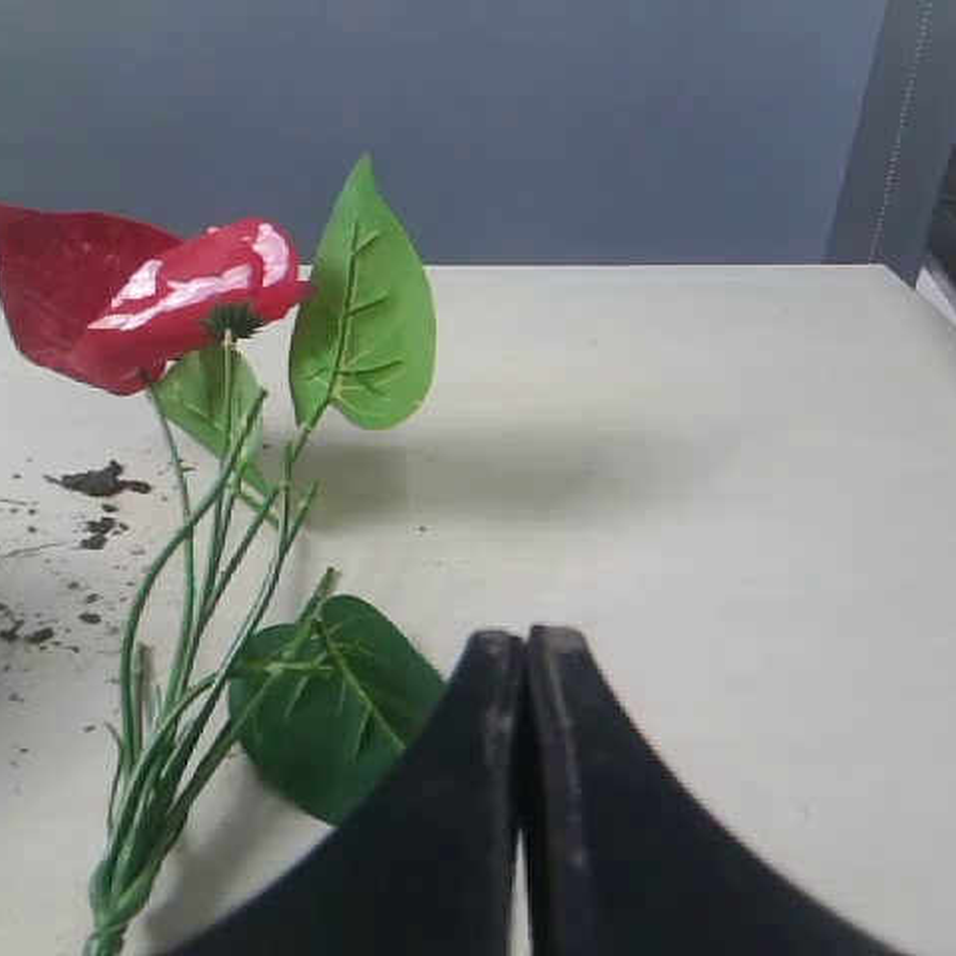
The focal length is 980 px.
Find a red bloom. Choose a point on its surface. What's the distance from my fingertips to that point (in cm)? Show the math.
Where the fingertips would meet: at (525, 697), depth ≈ 12.0 cm
Red bloom: at (106, 297), depth ≈ 42.5 cm
Forward = object depth − fingertip depth = 42.5 − 12.0 = 30.5 cm
Right of the fingertips ≈ -18.2 cm
Down from the fingertips ≈ -9.2 cm
Straight-line distance = √(forward² + right² + down²) = √(30.5² + (-18.2)² + (-9.2)²) = 36.7 cm
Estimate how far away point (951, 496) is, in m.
0.480
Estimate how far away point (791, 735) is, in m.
0.350
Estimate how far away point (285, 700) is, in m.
0.325
